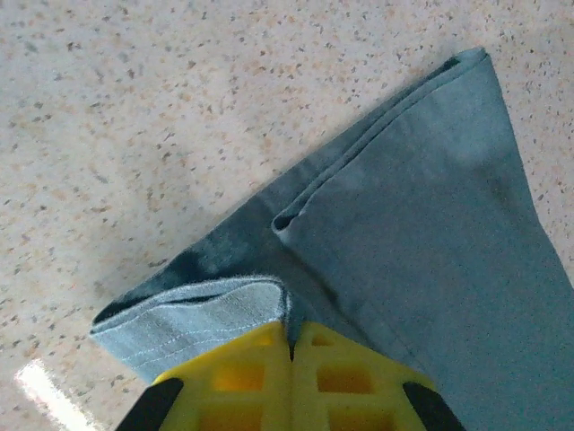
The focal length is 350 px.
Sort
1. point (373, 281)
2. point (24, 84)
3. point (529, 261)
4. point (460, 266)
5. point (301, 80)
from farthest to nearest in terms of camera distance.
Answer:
point (529, 261) → point (460, 266) → point (373, 281) → point (301, 80) → point (24, 84)

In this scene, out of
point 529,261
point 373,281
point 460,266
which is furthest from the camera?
point 529,261

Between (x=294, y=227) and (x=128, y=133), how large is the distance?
3.27 inches

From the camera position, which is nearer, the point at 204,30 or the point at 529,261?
the point at 204,30

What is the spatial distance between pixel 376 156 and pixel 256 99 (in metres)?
0.067

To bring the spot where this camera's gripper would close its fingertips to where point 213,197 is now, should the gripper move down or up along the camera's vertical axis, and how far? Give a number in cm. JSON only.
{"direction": "up", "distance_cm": 4.2}

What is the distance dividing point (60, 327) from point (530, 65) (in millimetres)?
289

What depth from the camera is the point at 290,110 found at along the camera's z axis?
16.5 cm

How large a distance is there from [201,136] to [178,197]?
0.029m

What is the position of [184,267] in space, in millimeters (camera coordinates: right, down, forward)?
(-45, 23, 154)

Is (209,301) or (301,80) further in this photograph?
(301,80)

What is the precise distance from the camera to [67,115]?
5.29 inches

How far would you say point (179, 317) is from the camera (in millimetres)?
144

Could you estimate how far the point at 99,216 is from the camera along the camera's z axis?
0.143 metres

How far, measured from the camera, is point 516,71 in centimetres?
21.0

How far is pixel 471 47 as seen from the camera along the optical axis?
0.646ft

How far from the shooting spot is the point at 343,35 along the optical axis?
0.554 ft

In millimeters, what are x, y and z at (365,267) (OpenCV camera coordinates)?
(41, 27, 183)

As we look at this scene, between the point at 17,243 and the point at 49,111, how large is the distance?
0.053 metres

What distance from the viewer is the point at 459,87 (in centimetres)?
18.6

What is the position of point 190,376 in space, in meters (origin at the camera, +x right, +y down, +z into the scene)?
(-0.018, 0.030, 0.065)

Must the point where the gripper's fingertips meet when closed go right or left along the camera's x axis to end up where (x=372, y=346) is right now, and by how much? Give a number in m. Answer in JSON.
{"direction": "right", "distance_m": 0.045}

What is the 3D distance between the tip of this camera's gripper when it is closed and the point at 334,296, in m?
0.090

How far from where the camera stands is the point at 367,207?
181mm

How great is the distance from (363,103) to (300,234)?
2.93 inches

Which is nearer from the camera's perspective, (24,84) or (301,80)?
(24,84)

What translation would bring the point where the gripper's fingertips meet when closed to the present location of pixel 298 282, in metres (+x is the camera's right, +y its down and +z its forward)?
(0.004, -0.001, 0.079)
